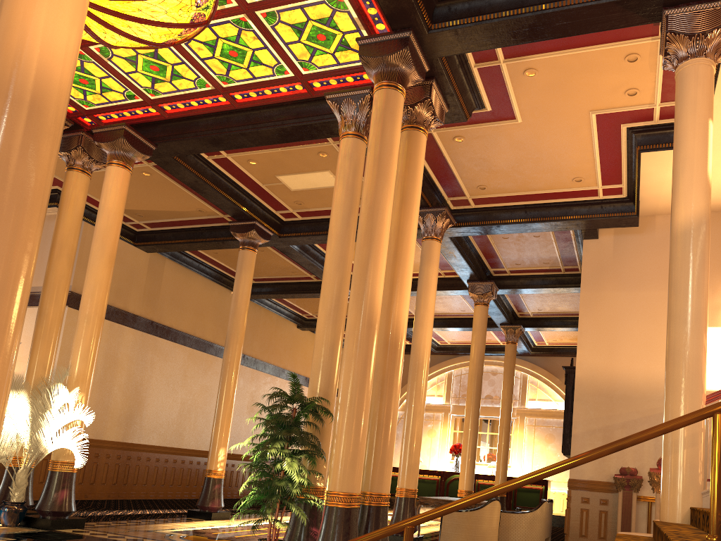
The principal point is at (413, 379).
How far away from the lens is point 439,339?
22658 millimetres

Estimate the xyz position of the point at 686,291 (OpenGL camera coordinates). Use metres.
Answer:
(2.54, 0.81, -5.63)

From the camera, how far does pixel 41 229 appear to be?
2831mm

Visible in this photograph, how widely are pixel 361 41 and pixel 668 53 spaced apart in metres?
3.26

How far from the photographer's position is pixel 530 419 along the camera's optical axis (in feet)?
74.1

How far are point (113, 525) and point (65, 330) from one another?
215 inches

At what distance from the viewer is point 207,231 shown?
13.7 meters

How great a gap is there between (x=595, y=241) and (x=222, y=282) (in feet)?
33.7

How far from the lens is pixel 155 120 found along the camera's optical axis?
9343 mm

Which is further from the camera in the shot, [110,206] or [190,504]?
[190,504]

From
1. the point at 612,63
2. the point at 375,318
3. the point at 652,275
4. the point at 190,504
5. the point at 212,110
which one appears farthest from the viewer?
the point at 190,504

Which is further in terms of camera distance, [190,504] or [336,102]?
[190,504]

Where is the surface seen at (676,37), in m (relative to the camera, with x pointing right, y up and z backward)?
(2.59, 3.36, -6.02)

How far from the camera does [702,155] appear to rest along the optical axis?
5.82 meters

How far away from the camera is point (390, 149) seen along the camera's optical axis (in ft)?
21.9

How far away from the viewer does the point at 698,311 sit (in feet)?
18.3

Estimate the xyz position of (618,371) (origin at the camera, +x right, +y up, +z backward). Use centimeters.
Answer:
(382, 15, -1114)

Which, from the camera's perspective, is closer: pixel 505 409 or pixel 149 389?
pixel 149 389

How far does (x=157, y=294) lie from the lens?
15.2m

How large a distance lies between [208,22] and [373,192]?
291cm

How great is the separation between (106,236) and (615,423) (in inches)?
352

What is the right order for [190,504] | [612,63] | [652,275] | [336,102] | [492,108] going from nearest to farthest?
[612,63]
[336,102]
[492,108]
[652,275]
[190,504]

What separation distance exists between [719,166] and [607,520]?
6060mm
